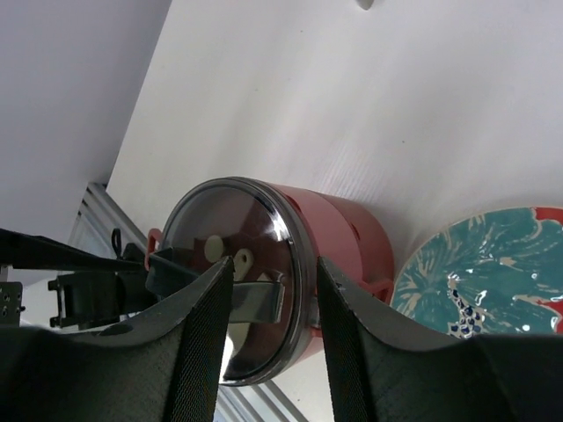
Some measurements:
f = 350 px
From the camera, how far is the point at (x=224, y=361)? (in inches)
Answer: About 9.4 in.
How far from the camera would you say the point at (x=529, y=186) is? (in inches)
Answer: Somewhere near 11.1 in.
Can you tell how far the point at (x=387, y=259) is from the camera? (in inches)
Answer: The depth is 12.2 in.
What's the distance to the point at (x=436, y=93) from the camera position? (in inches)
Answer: The camera is 12.9 in from the point at (x=436, y=93).
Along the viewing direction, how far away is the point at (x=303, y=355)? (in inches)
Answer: 8.4 in or so.
